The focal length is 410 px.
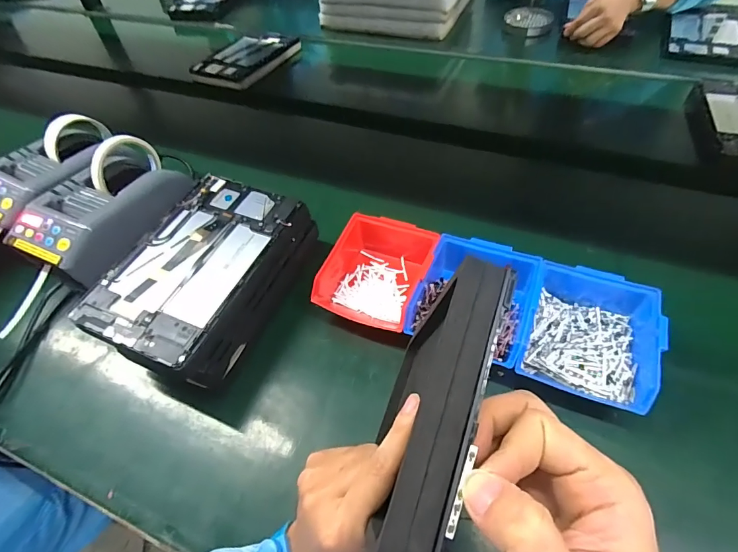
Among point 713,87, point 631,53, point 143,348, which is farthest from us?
point 631,53

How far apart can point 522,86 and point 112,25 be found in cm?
125.8

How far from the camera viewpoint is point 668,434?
0.400 meters

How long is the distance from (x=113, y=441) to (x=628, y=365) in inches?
21.65

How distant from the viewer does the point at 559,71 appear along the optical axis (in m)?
1.024

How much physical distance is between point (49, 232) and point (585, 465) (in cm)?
53.9

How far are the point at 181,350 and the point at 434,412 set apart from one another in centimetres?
29.1

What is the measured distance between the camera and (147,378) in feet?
1.609

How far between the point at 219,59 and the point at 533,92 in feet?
2.635

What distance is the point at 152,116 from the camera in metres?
1.529

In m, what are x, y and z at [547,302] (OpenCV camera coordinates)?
(0.212, 0.031, 0.481)

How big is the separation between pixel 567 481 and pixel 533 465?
1.5 cm

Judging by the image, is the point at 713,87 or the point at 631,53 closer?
the point at 713,87

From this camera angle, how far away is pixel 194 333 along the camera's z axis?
399 millimetres

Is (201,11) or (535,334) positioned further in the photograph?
(201,11)

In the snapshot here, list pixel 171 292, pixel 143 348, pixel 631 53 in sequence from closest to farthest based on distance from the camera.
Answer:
pixel 143 348 → pixel 171 292 → pixel 631 53

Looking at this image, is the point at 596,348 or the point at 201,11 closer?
the point at 596,348

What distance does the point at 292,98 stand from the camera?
1.466m

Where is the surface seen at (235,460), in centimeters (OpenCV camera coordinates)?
(-13.9, 19.2, 42.0)

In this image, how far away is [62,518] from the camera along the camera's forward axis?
0.655 metres

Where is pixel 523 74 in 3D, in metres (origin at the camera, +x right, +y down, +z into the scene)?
(0.411, -0.536, 1.079)

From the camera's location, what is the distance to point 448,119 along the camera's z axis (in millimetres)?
1344

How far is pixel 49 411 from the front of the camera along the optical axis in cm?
46.7
